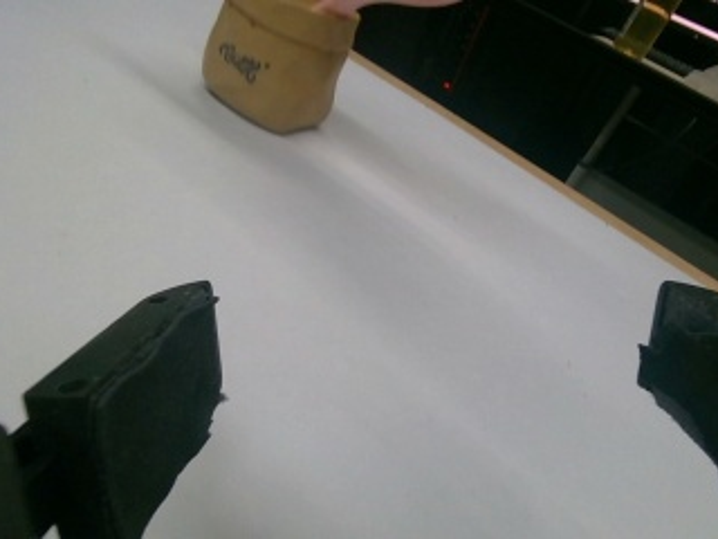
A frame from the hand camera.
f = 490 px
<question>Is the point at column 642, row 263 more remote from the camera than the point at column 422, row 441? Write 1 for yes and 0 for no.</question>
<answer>1</answer>
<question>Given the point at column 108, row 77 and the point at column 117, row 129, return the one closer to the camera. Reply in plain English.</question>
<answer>Of the point at column 108, row 77 and the point at column 117, row 129, the shallower in depth is the point at column 117, row 129.</answer>
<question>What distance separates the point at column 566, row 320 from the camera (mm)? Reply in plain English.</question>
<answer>The distance from the camera to the point at column 566, row 320 is 260 millimetres.</answer>
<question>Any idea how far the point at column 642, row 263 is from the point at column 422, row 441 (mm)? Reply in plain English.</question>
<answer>The actual distance between the point at column 642, row 263 and the point at column 422, row 441 is close to 283 millimetres.</answer>
